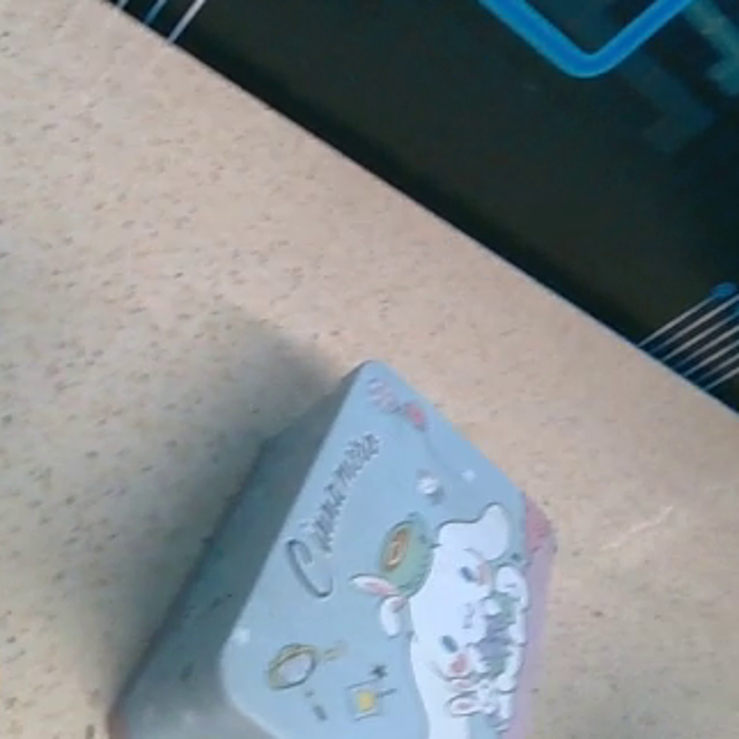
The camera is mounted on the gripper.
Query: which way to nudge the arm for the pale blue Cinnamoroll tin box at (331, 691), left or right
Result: Left
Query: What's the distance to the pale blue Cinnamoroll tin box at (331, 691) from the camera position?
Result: 29.2 cm
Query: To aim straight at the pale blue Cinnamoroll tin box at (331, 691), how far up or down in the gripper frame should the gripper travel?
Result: 17.1 cm down
